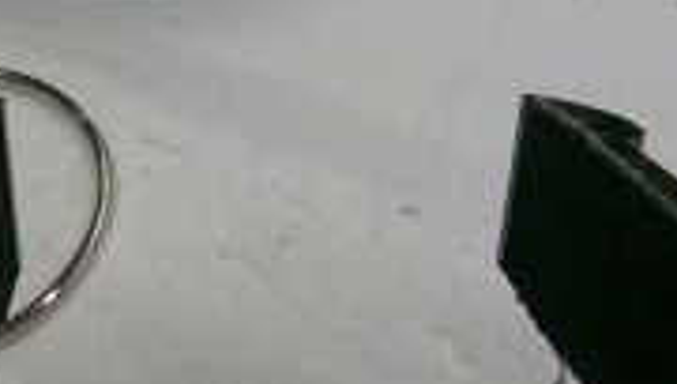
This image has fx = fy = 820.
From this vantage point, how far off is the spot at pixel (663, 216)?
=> approximately 8.4 cm
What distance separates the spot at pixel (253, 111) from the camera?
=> approximately 20.0 cm
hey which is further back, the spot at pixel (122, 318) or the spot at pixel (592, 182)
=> the spot at pixel (122, 318)
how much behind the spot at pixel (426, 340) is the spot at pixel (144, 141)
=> approximately 3.0 cm
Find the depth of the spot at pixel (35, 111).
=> approximately 19.8 cm
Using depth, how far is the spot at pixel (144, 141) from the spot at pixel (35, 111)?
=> approximately 3.2 cm
